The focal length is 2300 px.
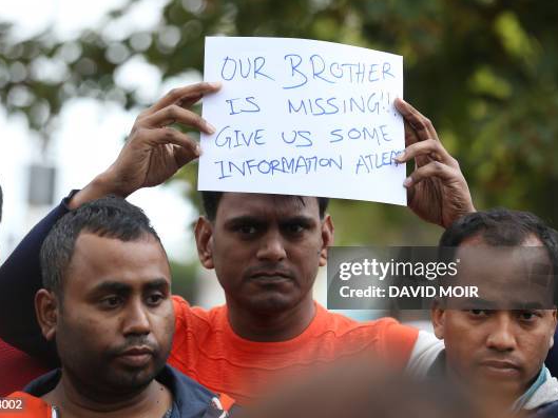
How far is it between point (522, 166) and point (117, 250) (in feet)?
37.0

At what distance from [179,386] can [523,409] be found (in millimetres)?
1015

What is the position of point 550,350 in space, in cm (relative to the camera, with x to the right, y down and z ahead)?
(68, 35, 576)

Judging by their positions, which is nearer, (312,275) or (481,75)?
(312,275)

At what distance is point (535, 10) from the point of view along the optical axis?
16085 millimetres

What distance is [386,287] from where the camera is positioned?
5.42 m

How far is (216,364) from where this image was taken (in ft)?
20.4

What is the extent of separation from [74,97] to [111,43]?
52 cm

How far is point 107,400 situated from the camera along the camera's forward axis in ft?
17.8

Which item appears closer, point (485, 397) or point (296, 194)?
point (485, 397)

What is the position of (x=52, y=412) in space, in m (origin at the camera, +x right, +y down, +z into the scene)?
(-0.53, 0.47, 5.36)

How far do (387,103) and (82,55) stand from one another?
1063 cm

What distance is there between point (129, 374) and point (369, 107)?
120 centimetres

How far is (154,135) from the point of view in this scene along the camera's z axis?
5979mm

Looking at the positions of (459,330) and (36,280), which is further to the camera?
(36,280)

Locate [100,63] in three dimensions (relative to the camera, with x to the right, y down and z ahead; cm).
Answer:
(-128, -104, 1646)

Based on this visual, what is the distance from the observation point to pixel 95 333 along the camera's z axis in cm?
525

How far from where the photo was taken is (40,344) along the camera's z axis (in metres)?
6.13

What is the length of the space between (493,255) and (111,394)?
95 centimetres

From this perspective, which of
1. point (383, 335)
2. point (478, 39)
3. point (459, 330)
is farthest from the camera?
point (478, 39)

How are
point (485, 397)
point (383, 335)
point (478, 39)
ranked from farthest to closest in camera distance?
1. point (478, 39)
2. point (383, 335)
3. point (485, 397)

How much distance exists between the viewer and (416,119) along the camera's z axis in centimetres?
622

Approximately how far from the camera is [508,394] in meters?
4.90
